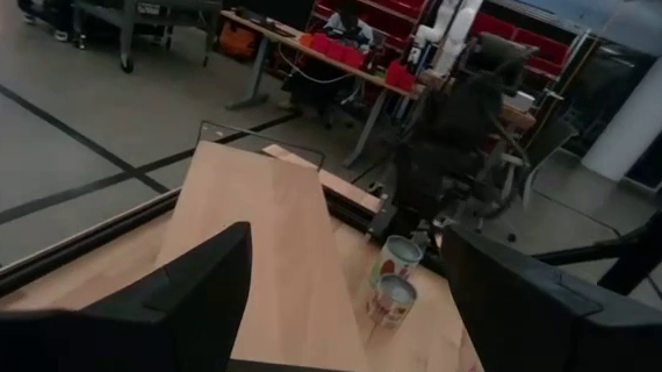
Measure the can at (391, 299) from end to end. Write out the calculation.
Physical size ≈ 8.2 cm
Edges: (376, 323), (404, 279)
Size in pixels = √((404 - 376)² + (323 - 279)²) = 52 px
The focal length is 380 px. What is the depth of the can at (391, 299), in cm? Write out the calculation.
Depth = focal length · physical size / size in pixels = 380 · 8.2 / 52 = 59.9 cm
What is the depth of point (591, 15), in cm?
427.9
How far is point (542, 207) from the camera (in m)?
3.719
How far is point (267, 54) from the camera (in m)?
3.667
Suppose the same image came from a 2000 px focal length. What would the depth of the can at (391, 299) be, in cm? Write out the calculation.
Depth = focal length · physical size / size in pixels = 2000 · 8.2 / 52 = 315.4 cm
